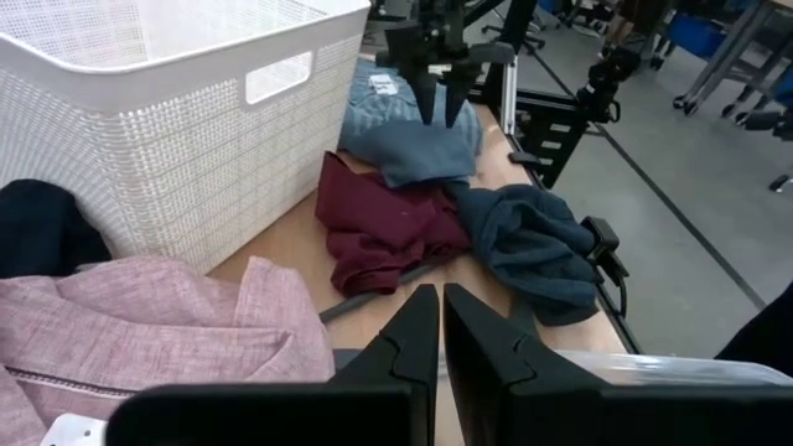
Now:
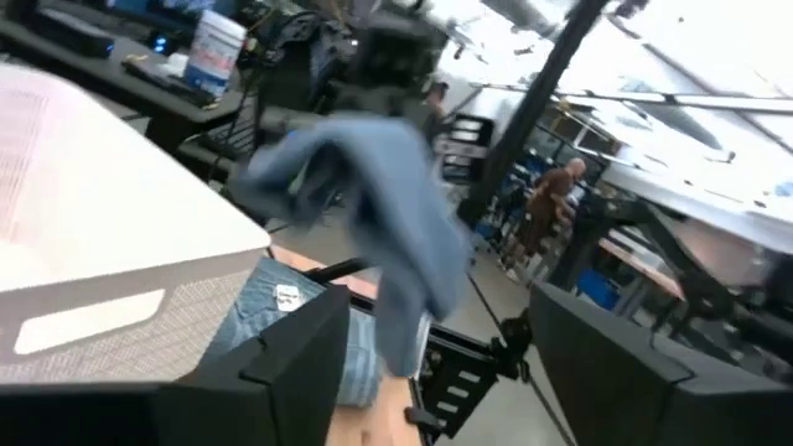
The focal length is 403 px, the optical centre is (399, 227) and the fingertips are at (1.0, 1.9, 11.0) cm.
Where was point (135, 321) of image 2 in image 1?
[299, 82]
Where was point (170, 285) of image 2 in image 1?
[314, 47]
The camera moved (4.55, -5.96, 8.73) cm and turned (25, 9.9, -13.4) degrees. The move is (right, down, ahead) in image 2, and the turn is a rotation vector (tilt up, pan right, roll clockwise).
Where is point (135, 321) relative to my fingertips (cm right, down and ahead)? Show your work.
Same point in image 1: (299, 82)
Lens distortion: small
Without the rotation = (299, 82) rotated by (-25, -9.9, 13.4) degrees = (247, 233)
Shift in x = 247 - 135 = 112 px
Pixels from centre = 247 - 399 = -152 px
Depth = (focal length * move right - pixels from centre * move ahead) / shift = (403 * 4.55 - (-152) * 8.73) / 112 = (1833.65 - (-1326.96)) / 112 = 3160.61 / 112 = 28.2 cm
Right of the camera: about -18.7 cm
Down from the camera: about 6.7 cm
Offset = (right, down, depth) - fingertips = (-18.7, 6.7, 28.2) - (1.0, 1.9, 11.0) = (-19.7, 4.8, 17.2) cm
Between the fingers? no
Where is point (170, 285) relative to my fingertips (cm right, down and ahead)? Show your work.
Same point in image 1: (314, 47)
Lens distortion: small
Without the rotation = (314, 47) rotated by (-25, -9.9, 13.4) degrees = (272, 208)
Shift in x = 272 - 170 = 102 px
Pixels from centre = 272 - 399 = -127 px
Depth = (focal length * move right - pixels from centre * move ahead) / shift = (403 * 4.55 - (-127) * 8.73) / 102 = (1833.65 - (-1108.71)) / 102 = 2942.36 / 102 = 28.8 cm
Right of the camera = (x - centre x) * depth / focal length = (170 - 399) * 28.8 / 403 = -16.4 cm
Down from the camera = (y - centre y) * depth / focal length = (285 - 227) * 28.8 / 403 = 4.1 cm
Offset = (right, down, depth) - fingertips = (-16.4, 4.1, 28.8) - (1.0, 1.9, 11.0) = (-17.4, 2.2, 17.8) cm
Between the fingers? no
